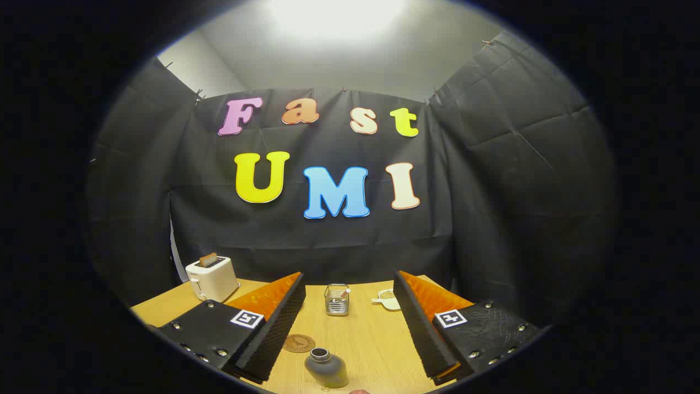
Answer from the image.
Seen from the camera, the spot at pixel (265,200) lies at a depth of 836 millimeters.
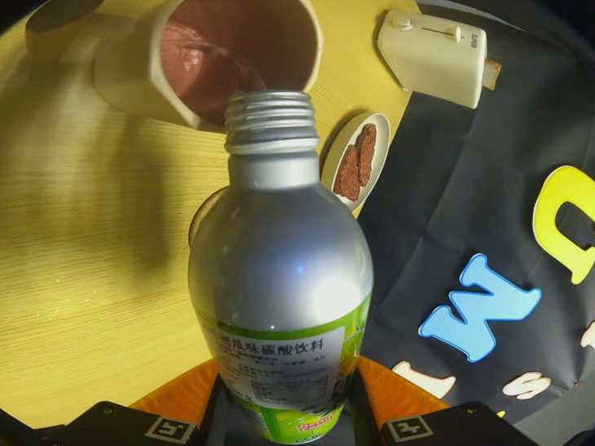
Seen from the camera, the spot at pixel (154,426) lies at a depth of 53 millimeters.
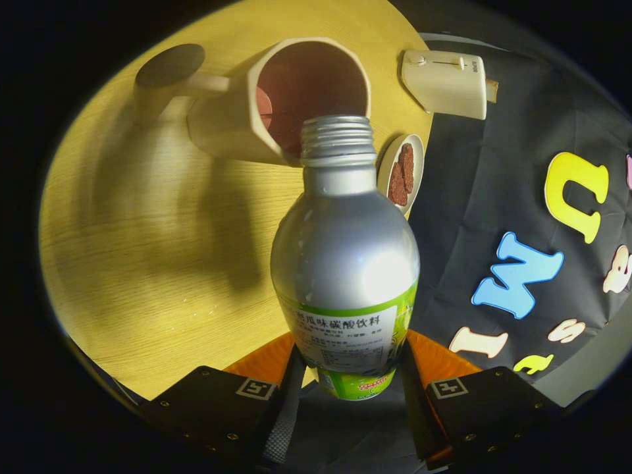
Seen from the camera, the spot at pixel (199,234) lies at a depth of 192 millimeters.
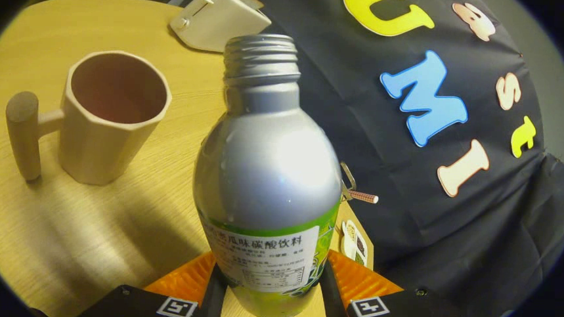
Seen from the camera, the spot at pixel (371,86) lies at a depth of 641 millimeters.
